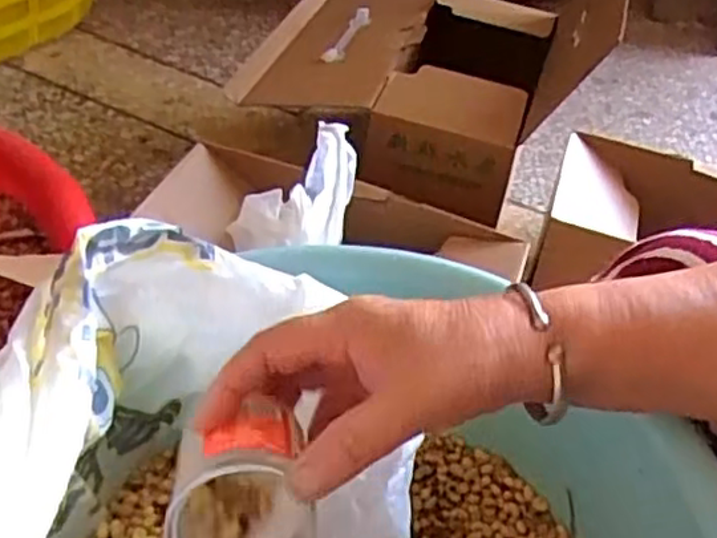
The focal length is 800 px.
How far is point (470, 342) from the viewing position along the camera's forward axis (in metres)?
0.321

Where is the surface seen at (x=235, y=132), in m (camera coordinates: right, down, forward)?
(-0.204, -0.232, 1.371)

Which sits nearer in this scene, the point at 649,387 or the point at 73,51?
the point at 649,387

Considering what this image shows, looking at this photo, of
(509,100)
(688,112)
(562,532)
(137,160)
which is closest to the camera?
(562,532)

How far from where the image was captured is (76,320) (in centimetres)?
29.1

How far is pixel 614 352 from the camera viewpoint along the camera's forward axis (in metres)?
0.338

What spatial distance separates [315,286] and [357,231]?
1.456 ft

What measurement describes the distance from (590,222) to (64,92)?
0.908 meters

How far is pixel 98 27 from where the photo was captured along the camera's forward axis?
1.537m

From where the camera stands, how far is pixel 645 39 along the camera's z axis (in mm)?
1640

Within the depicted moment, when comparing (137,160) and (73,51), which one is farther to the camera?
(73,51)

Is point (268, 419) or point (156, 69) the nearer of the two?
point (268, 419)

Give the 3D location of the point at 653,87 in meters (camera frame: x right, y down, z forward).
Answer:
(0.579, -0.356, 1.503)

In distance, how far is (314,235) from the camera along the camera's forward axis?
2.425 feet

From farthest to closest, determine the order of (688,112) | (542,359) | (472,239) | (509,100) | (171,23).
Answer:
1. (171,23)
2. (688,112)
3. (509,100)
4. (472,239)
5. (542,359)

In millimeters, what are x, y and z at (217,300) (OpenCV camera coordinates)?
(-69, 15, 412)

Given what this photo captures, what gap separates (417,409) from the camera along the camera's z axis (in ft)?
1.033

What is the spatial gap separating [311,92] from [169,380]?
2.325ft

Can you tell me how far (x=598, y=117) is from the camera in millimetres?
1426

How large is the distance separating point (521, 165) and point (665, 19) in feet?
2.225

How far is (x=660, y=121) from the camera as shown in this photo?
4.655ft

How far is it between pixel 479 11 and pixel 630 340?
37.42 inches

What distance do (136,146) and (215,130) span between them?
0.427 ft
